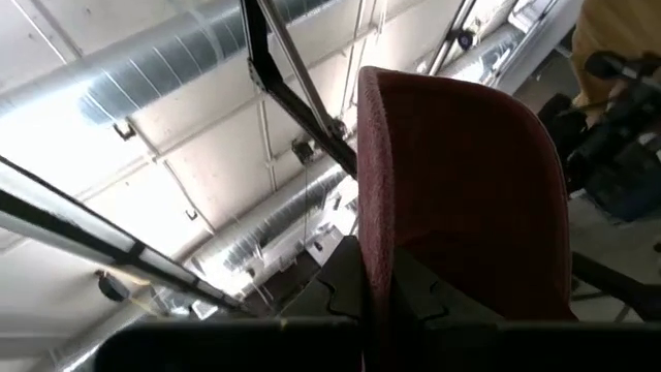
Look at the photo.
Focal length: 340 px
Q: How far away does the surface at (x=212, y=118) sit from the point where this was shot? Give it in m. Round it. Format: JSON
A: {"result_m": 3.03}
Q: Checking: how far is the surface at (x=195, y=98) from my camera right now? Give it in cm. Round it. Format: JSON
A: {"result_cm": 274}
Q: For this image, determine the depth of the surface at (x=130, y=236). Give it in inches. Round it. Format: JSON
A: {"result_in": 75}
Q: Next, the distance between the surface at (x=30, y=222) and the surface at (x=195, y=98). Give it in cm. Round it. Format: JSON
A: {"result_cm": 171}
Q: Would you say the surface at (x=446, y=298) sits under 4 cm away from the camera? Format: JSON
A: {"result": false}
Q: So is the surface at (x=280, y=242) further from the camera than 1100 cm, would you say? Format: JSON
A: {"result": false}
